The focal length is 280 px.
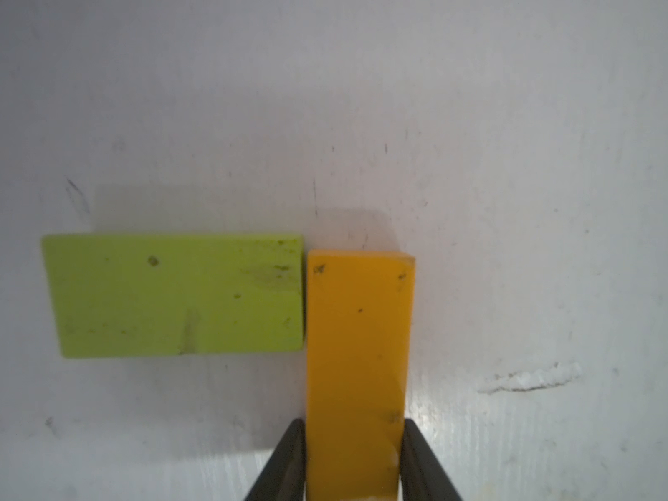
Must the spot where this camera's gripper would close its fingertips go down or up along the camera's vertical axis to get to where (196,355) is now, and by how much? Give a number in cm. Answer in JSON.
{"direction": "up", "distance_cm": 2.5}

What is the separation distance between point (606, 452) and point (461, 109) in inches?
5.19

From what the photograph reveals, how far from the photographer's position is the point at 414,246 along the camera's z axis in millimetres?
87

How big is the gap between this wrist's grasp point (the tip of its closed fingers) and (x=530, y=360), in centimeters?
7.0

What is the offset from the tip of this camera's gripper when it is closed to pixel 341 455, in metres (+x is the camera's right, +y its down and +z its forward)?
(0.001, 0.000, -0.015)

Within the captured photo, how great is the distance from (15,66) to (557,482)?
210mm

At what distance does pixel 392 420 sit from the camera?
0.251 feet

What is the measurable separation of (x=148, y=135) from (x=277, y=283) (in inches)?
2.05

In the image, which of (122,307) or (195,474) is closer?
(122,307)

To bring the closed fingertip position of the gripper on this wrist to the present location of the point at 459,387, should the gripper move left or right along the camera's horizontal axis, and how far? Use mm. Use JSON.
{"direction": "right", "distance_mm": 42}

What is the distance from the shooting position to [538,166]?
86 millimetres

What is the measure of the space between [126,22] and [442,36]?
0.271 ft

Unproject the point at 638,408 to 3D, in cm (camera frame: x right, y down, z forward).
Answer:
(11.5, 5.6, 10.1)

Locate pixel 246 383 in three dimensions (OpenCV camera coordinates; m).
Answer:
(-0.028, 0.040, 0.088)

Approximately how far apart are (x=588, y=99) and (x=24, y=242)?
6.56 inches

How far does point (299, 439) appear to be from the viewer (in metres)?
0.08

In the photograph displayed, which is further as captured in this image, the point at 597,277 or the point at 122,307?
the point at 597,277

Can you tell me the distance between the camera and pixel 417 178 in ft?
0.28

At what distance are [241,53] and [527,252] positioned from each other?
10.0 cm

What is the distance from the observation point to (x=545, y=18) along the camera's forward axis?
3.21 inches

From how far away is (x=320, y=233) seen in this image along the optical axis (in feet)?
0.28

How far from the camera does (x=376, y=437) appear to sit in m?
0.08

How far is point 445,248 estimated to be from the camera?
0.09 m

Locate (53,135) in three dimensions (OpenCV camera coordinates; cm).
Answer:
(-7.3, -2.8, 7.6)
